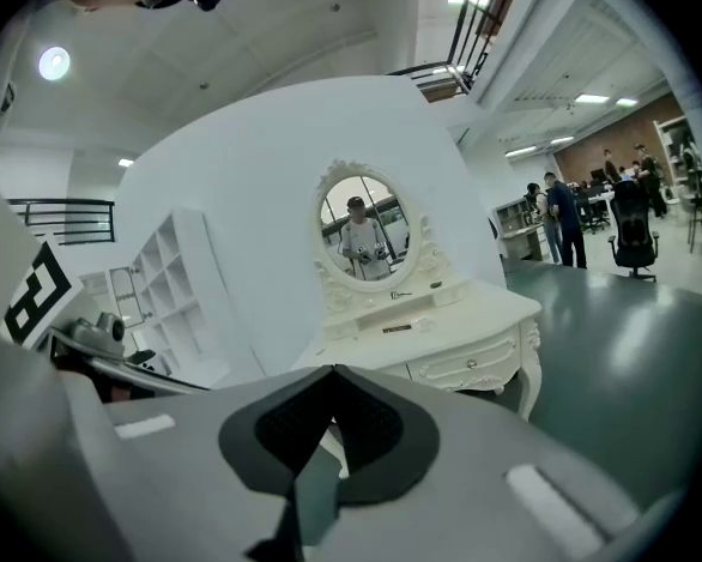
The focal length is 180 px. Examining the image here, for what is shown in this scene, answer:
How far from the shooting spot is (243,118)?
2.965 ft

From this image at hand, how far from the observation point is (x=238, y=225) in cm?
104.5

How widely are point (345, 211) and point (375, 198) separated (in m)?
0.174

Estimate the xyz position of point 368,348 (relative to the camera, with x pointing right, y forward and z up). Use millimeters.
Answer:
(71, 699, -268)

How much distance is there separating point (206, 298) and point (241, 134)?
1.176m

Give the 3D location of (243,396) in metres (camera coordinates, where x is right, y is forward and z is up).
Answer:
(-0.044, 0.061, -0.049)

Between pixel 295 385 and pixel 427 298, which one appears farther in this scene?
pixel 427 298

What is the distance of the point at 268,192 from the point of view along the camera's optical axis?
0.974 metres

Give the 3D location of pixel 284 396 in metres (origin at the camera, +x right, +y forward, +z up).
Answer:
(-0.028, 0.067, -0.050)

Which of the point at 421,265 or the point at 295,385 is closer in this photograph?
the point at 295,385

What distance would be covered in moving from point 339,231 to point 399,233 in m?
0.318

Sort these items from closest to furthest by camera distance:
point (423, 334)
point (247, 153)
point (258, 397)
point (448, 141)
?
point (258, 397), point (423, 334), point (448, 141), point (247, 153)

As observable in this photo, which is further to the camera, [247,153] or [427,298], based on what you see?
[247,153]

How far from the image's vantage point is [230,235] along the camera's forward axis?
3.500 ft

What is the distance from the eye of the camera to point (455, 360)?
1.722 ft

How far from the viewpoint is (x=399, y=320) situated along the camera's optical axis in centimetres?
83.5

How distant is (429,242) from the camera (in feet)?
2.784

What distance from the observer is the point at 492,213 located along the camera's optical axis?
3.127m

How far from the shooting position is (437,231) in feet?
2.856

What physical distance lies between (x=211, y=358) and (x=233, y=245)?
39.01 inches

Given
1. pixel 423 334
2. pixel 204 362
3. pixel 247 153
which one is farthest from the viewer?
pixel 204 362

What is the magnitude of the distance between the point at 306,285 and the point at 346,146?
2.719ft

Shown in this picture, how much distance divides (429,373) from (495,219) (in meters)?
4.023
